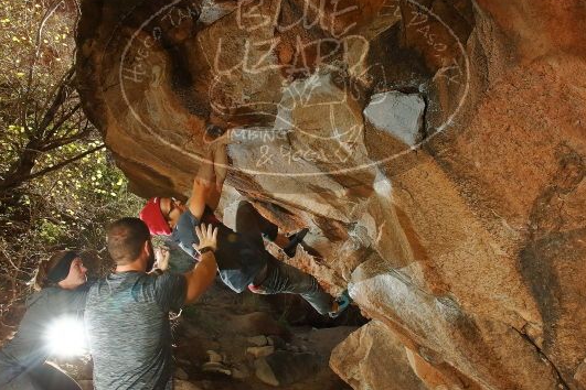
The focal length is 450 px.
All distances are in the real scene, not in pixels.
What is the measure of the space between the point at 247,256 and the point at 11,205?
13.8 feet

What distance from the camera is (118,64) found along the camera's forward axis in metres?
3.55

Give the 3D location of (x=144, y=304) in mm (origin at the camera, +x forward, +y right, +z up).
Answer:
(2517, -839, -618)

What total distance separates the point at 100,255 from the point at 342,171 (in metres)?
5.53

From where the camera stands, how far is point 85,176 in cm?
704

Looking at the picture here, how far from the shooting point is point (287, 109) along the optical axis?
3.23 meters

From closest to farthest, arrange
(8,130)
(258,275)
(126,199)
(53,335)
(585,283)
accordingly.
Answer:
1. (585,283)
2. (53,335)
3. (258,275)
4. (8,130)
5. (126,199)

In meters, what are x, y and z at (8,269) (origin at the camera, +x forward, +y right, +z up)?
(5.65, -3.59, -0.94)

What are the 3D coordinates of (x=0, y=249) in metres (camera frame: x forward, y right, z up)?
(5.53, -3.61, -0.67)

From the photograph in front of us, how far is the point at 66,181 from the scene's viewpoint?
6567mm

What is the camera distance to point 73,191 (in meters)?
6.76

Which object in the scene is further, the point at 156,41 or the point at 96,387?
the point at 156,41

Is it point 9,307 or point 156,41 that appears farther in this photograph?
point 9,307

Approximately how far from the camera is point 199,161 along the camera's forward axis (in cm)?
414

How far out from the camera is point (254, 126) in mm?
3607

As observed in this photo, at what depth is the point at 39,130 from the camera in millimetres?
5733

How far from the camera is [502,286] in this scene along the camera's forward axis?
2562 millimetres

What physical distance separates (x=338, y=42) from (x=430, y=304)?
188 cm

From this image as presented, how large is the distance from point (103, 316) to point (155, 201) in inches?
52.9

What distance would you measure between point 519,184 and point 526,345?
3.59 ft

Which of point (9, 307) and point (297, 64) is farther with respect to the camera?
point (9, 307)

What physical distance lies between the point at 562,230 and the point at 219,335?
5618 mm

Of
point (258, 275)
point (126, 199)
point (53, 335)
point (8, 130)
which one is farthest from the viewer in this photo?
point (126, 199)
